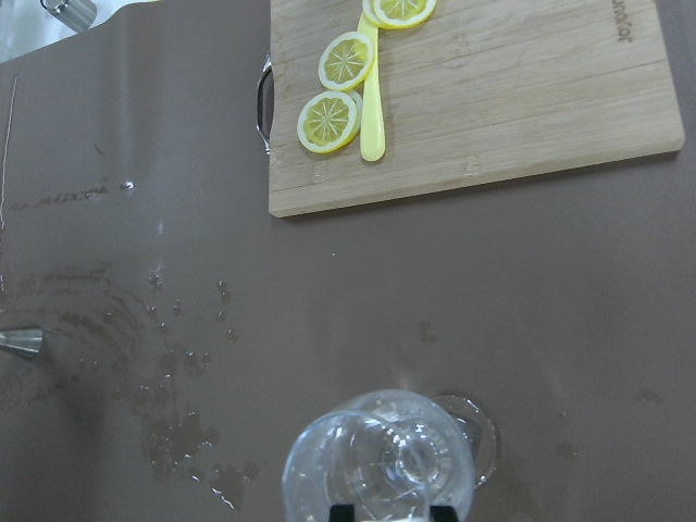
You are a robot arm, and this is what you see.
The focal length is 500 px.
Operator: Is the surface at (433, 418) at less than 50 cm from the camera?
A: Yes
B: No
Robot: A
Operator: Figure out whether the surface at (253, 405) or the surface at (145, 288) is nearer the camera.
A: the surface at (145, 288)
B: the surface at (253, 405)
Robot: B
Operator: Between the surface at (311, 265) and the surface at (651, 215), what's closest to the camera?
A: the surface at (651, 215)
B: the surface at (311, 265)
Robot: A
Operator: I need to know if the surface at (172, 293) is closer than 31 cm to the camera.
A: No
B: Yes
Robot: A
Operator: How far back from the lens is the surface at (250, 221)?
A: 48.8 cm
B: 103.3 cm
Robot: A
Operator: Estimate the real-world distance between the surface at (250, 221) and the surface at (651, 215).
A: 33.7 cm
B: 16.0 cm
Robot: A
